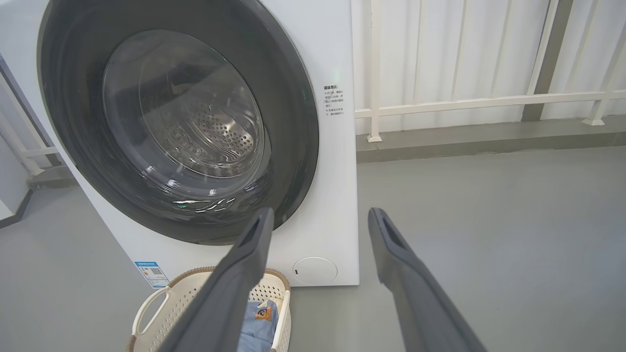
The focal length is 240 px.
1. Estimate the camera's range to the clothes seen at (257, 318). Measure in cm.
46.3 centimeters.
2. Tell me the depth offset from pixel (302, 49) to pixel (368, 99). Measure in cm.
85.0 centimeters.
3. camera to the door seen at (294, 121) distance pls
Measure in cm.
36.2 centimeters.
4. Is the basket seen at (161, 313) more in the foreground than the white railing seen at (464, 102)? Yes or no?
Yes.
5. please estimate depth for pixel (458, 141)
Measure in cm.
115.4 centimeters.
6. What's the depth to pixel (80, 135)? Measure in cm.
41.6 centimeters.
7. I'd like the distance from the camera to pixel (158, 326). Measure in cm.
47.7 centimeters.
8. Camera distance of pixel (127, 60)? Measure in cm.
38.3 centimeters.
